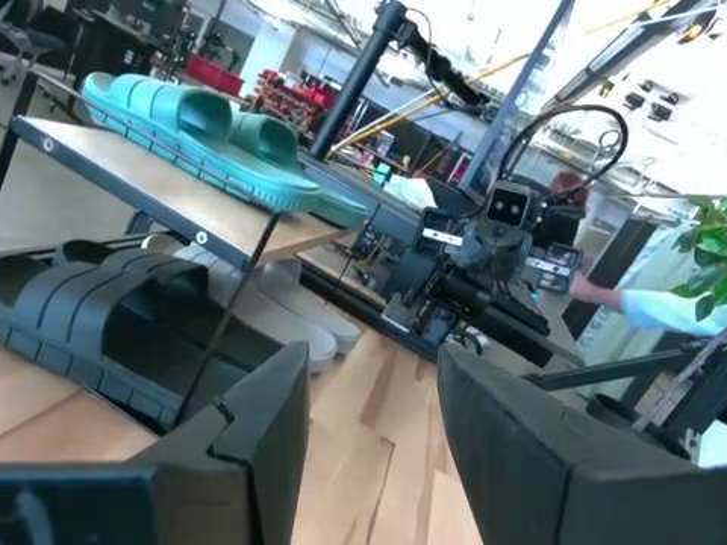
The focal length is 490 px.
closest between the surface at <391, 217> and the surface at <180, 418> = the surface at <180, 418>
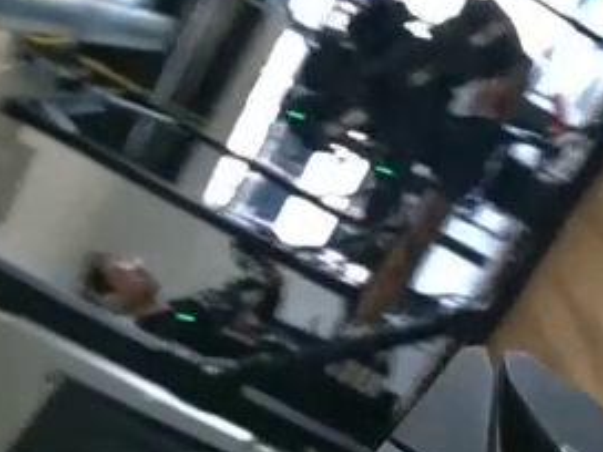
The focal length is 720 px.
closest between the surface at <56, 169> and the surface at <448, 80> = the surface at <448, 80>
